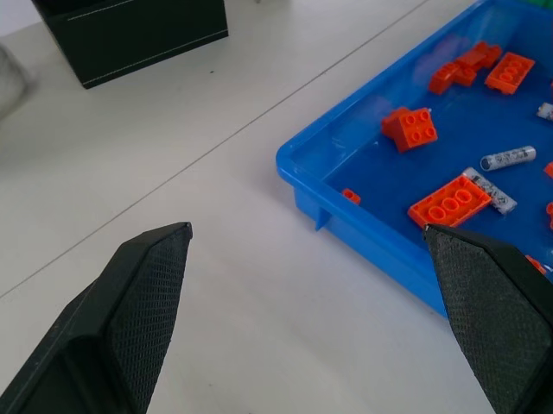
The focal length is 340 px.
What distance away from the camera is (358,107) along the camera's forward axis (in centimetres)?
27.6

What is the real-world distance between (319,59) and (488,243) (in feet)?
1.25

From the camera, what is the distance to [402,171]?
29.7 centimetres

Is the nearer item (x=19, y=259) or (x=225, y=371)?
(x=225, y=371)

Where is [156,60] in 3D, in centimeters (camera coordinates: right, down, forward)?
(-14.6, -18.3, 41.6)

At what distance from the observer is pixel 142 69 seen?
0.41 m

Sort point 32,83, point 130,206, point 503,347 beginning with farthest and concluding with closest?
point 32,83
point 130,206
point 503,347

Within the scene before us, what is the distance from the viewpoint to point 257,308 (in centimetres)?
23.8

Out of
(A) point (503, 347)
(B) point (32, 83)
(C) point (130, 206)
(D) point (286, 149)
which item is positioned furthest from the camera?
(B) point (32, 83)

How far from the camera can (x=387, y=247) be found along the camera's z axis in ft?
0.67

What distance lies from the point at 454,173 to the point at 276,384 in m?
0.22

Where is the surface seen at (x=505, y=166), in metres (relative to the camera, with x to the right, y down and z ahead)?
(0.202, -0.037, 0.296)

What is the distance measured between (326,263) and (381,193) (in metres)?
0.08

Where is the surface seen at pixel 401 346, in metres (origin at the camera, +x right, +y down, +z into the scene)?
(0.082, 0.090, 0.221)

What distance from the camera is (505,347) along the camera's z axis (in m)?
0.07

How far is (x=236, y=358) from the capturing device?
0.22 m

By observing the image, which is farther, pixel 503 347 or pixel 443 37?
pixel 443 37

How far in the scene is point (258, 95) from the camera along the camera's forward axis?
37.2 centimetres

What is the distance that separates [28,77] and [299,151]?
368mm

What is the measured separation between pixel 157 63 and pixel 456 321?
437 millimetres

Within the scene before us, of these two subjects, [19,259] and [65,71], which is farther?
[65,71]

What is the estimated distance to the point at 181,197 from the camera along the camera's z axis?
295mm

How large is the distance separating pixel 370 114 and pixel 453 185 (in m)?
0.09
